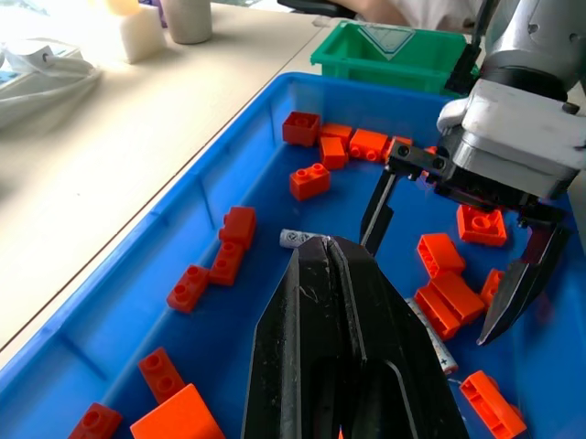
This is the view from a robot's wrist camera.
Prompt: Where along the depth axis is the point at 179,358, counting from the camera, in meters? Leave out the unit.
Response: 0.20

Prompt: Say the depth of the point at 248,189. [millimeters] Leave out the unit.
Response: 294

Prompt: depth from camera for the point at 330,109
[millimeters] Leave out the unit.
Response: 339

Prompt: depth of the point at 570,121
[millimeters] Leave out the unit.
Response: 121

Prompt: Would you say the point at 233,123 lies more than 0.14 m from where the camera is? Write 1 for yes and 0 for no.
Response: 1

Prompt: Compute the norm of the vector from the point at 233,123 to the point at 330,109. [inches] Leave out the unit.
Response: 4

